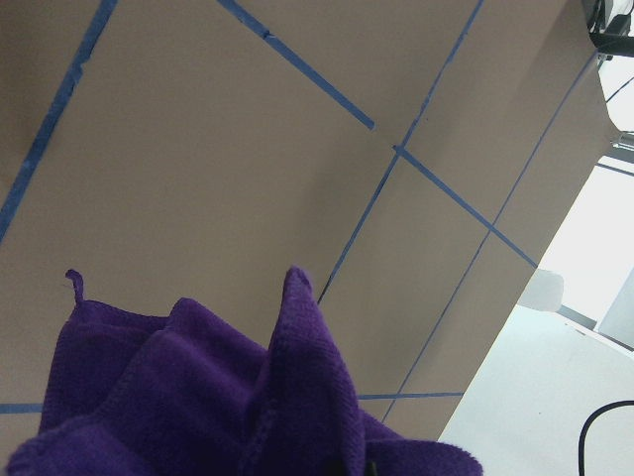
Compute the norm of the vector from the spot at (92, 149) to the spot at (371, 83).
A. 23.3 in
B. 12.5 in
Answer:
B.
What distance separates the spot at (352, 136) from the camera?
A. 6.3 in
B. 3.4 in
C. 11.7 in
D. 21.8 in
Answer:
D.
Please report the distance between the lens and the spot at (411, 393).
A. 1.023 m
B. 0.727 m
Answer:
A.
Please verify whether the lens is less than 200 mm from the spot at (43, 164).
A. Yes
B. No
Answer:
B.
